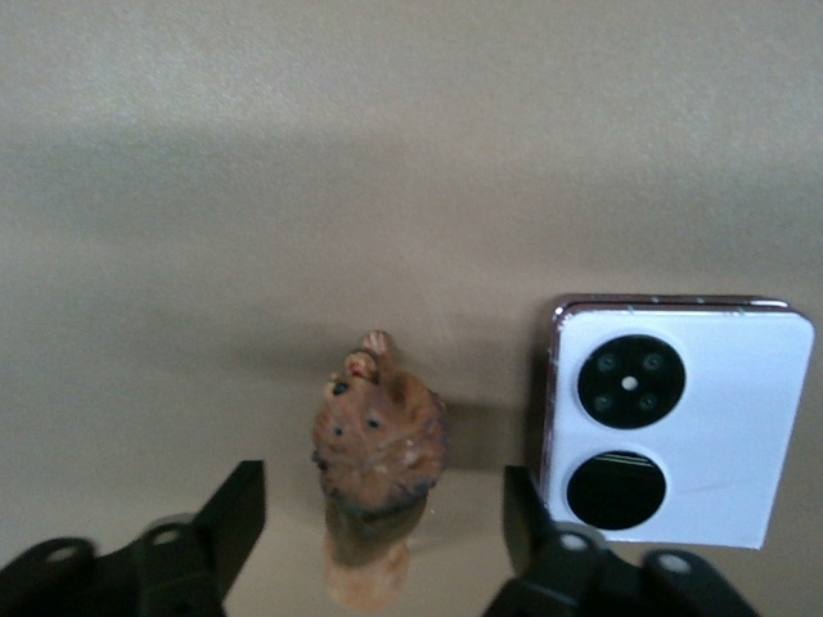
Quick one: lateral offset from the jaws to the phone seen at (669, 436)?

Right by 8.8 centimeters

Is the lion statue seen at (376, 451) positioned less than 10 centimeters from the arm's fingertips? Return a boolean.

True

